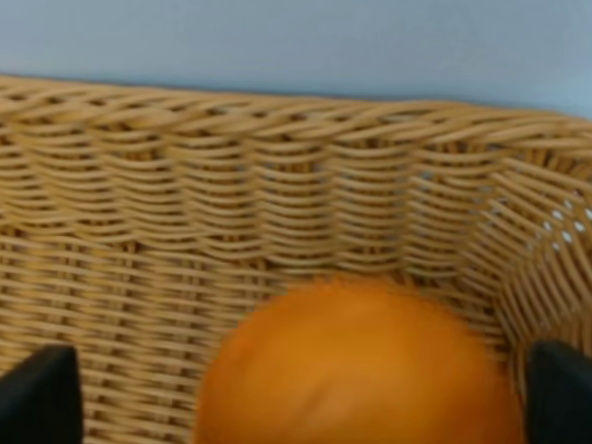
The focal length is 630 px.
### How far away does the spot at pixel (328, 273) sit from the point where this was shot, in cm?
The spot at pixel (328, 273) sits 22.0 cm from the camera.

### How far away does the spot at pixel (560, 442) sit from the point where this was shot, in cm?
The spot at pixel (560, 442) sits 10.4 cm from the camera.

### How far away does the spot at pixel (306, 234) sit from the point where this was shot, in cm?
The spot at pixel (306, 234) sits 20.5 cm from the camera.

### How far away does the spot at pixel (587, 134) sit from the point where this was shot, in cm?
The spot at pixel (587, 134) sits 16.9 cm from the camera.

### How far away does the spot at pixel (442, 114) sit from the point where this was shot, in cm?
The spot at pixel (442, 114) sits 16.8 cm from the camera.

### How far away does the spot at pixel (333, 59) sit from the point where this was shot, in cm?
The spot at pixel (333, 59) sits 18.3 cm from the camera.

